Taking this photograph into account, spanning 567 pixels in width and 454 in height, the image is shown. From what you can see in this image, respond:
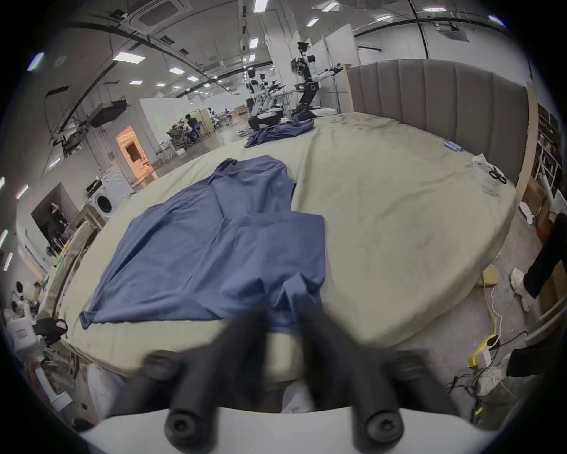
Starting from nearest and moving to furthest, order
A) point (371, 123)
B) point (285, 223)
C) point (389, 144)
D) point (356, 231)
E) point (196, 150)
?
point (356, 231) < point (285, 223) < point (389, 144) < point (371, 123) < point (196, 150)

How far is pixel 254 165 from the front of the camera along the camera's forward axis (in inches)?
18.93

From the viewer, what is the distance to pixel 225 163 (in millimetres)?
504

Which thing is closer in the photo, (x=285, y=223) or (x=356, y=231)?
(x=356, y=231)

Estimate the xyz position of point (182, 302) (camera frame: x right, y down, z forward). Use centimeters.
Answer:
(-14.6, 11.0, 20.1)

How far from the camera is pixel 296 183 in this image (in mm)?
364

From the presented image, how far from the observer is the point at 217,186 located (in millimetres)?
438

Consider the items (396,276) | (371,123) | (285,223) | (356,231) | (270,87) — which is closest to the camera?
(396,276)

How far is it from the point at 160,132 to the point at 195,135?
64.63 inches

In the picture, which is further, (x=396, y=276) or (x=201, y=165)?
(x=201, y=165)

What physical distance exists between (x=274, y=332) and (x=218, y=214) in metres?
0.277

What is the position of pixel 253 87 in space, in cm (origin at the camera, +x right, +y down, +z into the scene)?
(-68.0, -318.0, 293.4)

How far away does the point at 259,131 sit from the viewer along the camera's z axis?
0.780m

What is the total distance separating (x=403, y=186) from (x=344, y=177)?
0.132 m

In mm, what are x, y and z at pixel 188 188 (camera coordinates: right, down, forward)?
(-327, -134, 513)

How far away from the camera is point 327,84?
2.675 metres

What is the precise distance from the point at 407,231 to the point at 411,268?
0.064 m

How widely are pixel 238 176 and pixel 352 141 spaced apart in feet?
1.317

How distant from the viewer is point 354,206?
271 millimetres

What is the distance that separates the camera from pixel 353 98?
89.1 centimetres

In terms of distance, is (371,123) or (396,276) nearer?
(396,276)

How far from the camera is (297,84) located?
8.683 feet

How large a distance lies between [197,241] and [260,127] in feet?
13.490
